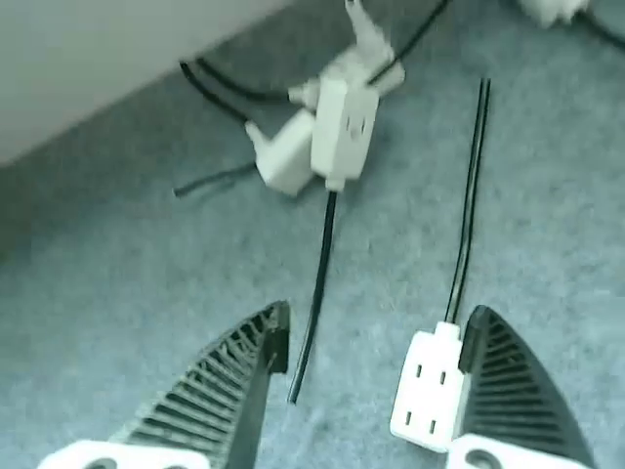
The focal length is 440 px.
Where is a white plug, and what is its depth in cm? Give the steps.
Location: (424, 417)
Endpoints: (419, 445), (445, 322)
Size in the image = sqrt((445 - 419)^2 + (445 - 322)^2) = 126 px
True size ≈ 5.8 cm
Depth = focal length * true size / size in the image = 440 * 5.8 / 126 = 20.3 cm
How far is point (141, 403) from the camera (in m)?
0.34
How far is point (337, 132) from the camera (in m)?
0.25
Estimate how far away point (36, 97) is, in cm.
44.7
